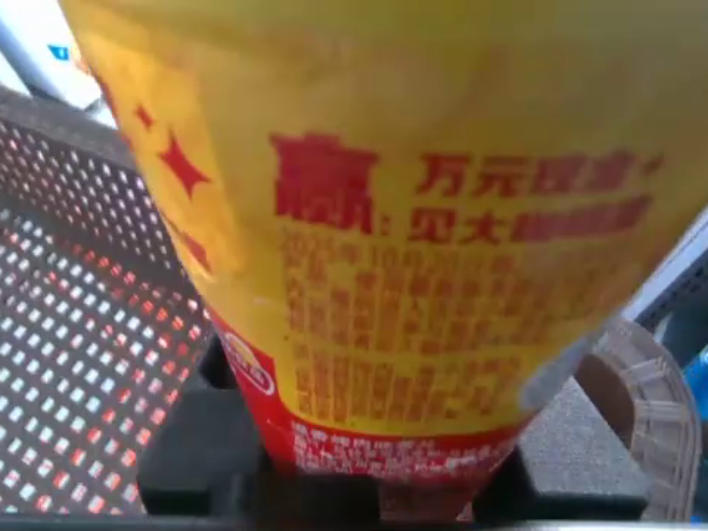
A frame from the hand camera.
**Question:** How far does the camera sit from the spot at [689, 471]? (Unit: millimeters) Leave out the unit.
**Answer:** 156

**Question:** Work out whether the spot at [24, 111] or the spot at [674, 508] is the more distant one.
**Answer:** spot at [24, 111]

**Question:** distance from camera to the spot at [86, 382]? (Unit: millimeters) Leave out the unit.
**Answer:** 244

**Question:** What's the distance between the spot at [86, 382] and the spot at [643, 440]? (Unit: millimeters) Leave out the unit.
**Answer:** 247

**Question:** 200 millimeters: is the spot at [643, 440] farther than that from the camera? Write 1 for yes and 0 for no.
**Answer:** 0

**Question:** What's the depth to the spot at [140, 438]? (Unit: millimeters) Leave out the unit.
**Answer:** 229

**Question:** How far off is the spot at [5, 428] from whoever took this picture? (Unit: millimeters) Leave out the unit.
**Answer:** 231

